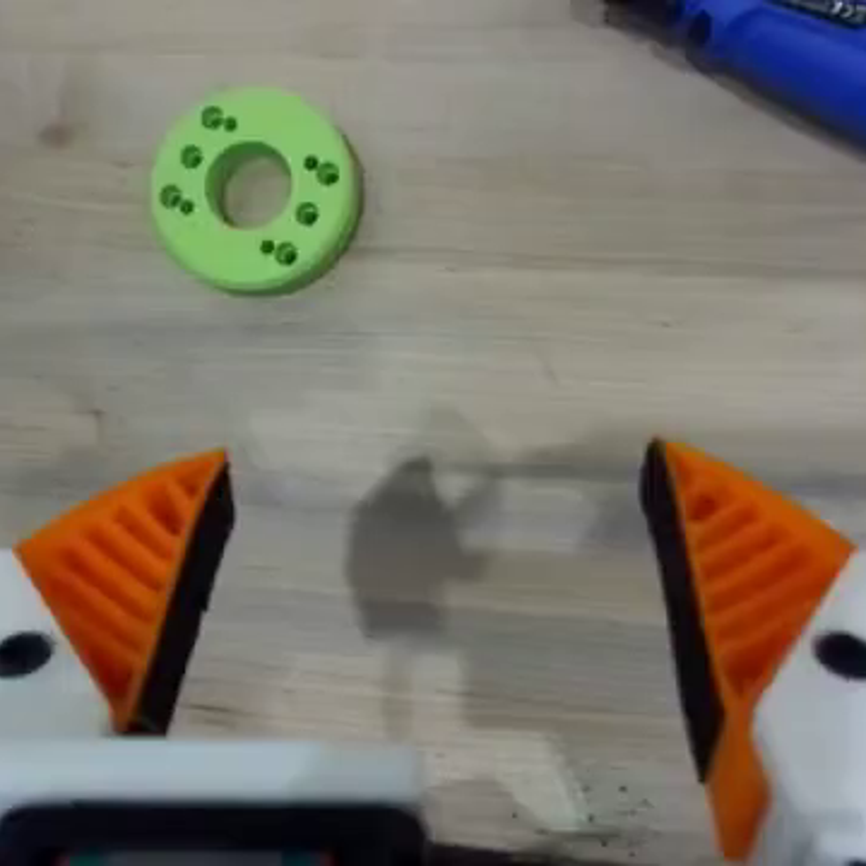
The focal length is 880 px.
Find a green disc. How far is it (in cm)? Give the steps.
Pixel: (256, 121)
Endpoints: (152, 191), (359, 191)
Span in the image = 359 - 152 = 207 px
True span ≈ 9.1 cm
Distance from the camera = focal length · true span / span in the image = 880 · 9.1 / 207 = 38.7 cm
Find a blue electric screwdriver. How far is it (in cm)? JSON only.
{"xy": [847, 58], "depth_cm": 33.5}
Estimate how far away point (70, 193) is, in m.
0.408
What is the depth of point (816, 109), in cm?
35.5
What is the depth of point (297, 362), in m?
0.391
